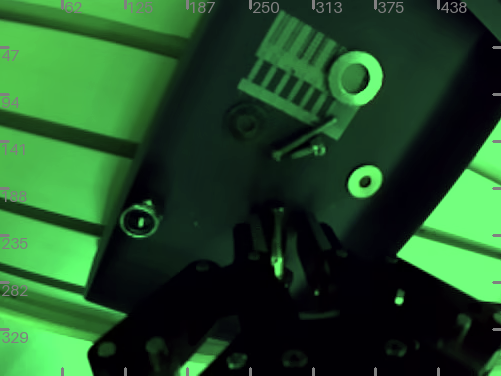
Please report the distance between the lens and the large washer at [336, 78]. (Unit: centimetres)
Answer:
14.7 cm.
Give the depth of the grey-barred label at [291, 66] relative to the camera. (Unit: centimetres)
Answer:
14.5 cm.
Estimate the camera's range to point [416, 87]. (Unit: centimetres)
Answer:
15.6 cm.
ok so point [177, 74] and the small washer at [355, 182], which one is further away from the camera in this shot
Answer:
The small washer at [355, 182].
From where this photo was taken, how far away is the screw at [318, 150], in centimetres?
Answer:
15.9 cm.
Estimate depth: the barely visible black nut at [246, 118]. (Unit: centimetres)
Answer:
15.3 cm.
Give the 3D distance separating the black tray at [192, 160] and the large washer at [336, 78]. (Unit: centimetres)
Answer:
6.9 cm.
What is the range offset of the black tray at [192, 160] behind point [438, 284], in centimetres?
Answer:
4.3 cm.
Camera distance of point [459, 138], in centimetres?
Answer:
15.4 cm.
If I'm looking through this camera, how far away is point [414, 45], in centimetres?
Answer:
14.6 cm.
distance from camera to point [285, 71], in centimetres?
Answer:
14.6 cm.
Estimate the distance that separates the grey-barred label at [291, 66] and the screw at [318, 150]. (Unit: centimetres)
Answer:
3.7 cm.
